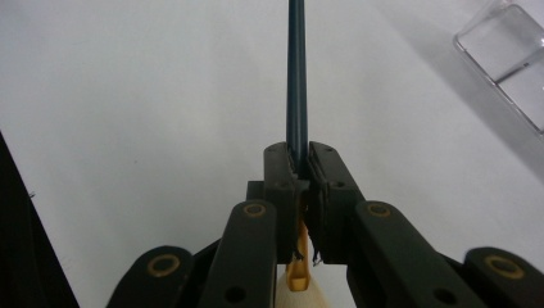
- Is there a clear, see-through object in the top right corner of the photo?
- Yes, there is a clear, see-through object in the top right corner.
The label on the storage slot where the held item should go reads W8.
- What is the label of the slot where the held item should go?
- The held item should go in slot W8.
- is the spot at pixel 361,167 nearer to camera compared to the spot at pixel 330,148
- No
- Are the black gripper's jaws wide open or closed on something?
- Closed on something
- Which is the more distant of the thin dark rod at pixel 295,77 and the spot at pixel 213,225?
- The spot at pixel 213,225
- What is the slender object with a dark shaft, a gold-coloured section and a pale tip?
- It looks like a paintbrush.
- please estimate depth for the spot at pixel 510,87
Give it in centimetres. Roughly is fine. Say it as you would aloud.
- Nineteen centimetres
